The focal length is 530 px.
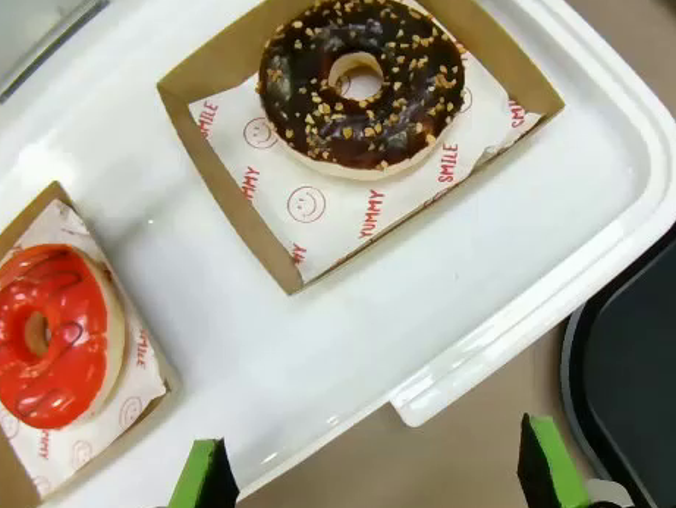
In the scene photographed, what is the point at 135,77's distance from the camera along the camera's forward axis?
0.286 metres

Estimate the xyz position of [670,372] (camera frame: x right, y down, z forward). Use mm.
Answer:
(156, 53, 211)

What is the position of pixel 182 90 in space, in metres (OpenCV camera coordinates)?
(-0.078, -0.083, 0.252)

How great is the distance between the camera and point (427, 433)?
226mm

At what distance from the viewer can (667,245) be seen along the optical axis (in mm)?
220

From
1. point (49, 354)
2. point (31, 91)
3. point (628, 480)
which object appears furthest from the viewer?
point (31, 91)

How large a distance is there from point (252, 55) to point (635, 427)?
258 millimetres

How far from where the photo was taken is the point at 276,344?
24.3 centimetres

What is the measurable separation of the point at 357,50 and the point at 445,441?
18.1 centimetres

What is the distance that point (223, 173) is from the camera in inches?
9.57

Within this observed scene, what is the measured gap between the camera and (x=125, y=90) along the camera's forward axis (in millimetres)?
286

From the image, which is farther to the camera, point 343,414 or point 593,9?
point 593,9

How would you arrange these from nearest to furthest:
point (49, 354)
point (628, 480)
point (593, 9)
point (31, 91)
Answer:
point (628, 480)
point (49, 354)
point (593, 9)
point (31, 91)

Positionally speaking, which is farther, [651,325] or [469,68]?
[469,68]

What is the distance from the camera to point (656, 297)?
0.218 meters

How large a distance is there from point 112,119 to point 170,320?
12.5 centimetres

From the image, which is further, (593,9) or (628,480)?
(593,9)

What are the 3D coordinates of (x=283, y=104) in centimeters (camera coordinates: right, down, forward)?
(-2.3, -6.5, 22.4)

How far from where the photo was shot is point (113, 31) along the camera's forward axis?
0.293 meters

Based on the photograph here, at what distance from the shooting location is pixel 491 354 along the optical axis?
8.06 inches

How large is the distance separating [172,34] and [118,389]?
20.2cm

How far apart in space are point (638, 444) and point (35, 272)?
0.982 ft

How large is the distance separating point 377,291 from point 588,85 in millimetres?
141
